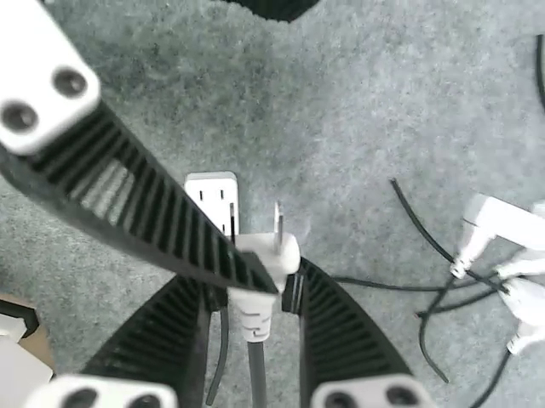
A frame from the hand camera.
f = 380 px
Which is the closer of the two, the spot at (x=368, y=331) or the outlet socket at (x=210, y=194)?
the spot at (x=368, y=331)
How much farther than the spot at (x=286, y=17) is the spot at (x=175, y=121) from the camera?
about 0.107 m
Is the spot at (x=171, y=105) nearer than 0.1 m to the camera or not? Reply YES or NO.
NO
Checking: how far is the spot at (x=522, y=261) from my camera right now?
about 0.276 m
What's the range from the camera to the spot at (x=446, y=272)?
about 0.293 m
From this vantage point, how far off is the spot at (x=374, y=367)?
about 0.082 m
Estimate the distance that separates the outlet socket at (x=210, y=194) and the spot at (x=522, y=261).
about 0.225 m
